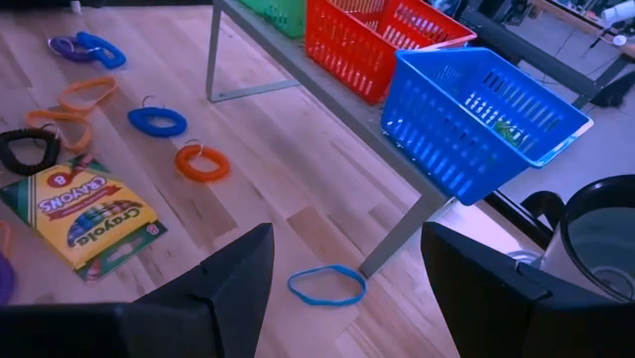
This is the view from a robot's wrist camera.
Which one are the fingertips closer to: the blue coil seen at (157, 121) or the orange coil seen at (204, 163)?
the orange coil
